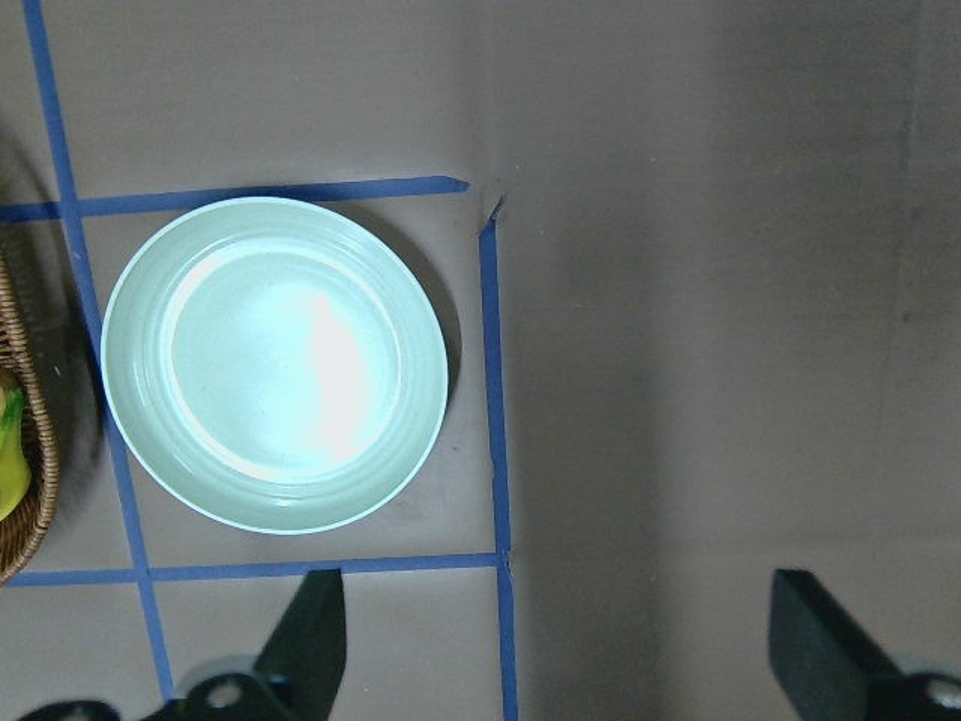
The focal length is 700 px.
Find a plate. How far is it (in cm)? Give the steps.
Pixel: (275, 359)
Opposite edges: (101, 365), (446, 365)
Size in pixels = 446 − 101 = 345 px
Physical size ≈ 19.5 cm
Distance = focal length × physical size ÷ size in pixels = 700 × 19.5 ÷ 345 = 39.6 cm
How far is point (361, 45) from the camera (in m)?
0.374
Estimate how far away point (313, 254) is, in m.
0.396
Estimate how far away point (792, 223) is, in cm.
39.9
